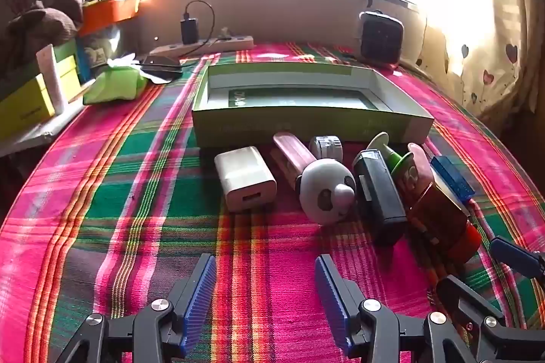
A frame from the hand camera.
<question>Using a depth slice that isolates whichever of the white charger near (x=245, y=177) and the power strip is nearer, would the slice exclude the power strip?
A. no B. yes</question>
<answer>B. yes</answer>
<question>A helper must lay a rope straight from the camera to one object. Which requires the longest rope, the white charger or the power strip?
A. the white charger B. the power strip</question>
<answer>B. the power strip</answer>
